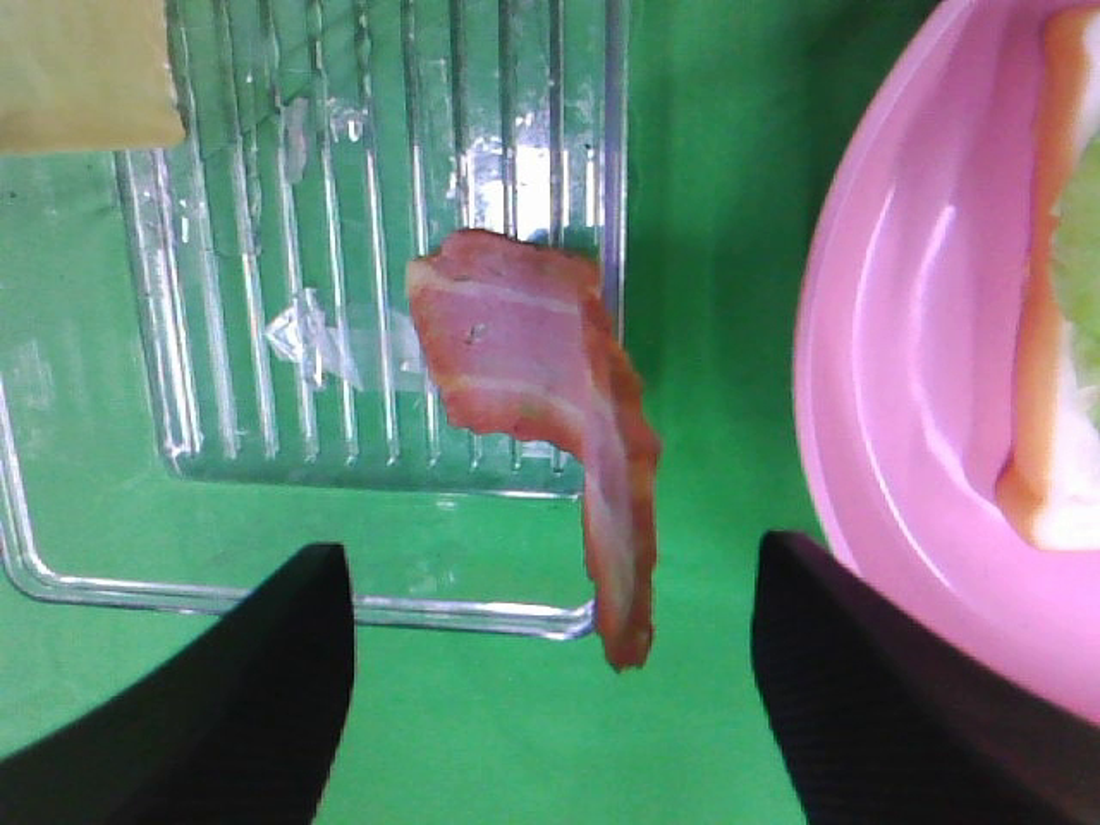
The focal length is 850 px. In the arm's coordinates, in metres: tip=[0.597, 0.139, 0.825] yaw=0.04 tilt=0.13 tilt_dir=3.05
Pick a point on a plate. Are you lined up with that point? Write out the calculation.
Plate: at (918, 256)
Going straight down, the gripper lands at: (584, 403)
Offset right in the image ≈ 0.070 m
Offset up in the image ≈ 0.034 m
Image right, in the arm's axes = (cos(yaw), sin(yaw)) = (cos(0.04), sin(0.04)) = (0.999, 0.040)
Image up, in the arm's axes = (-sin(yaw), cos(yaw)) = (-0.040, 0.999)
Move = offset right * image right + offset up * image up = 0.070 * (0.999, 0.040) + 0.034 * (-0.040, 0.999) = (0.069, 0.037) m
New position = tip + move = (0.597, 0.139) + (0.069, 0.037) = (0.666, 0.176) m
Distance to move = sqrt(0.069^2 + 0.037^2) = 0.078 m
Lined up (within 0.02 m)? 0.078 >= 0.02, so no
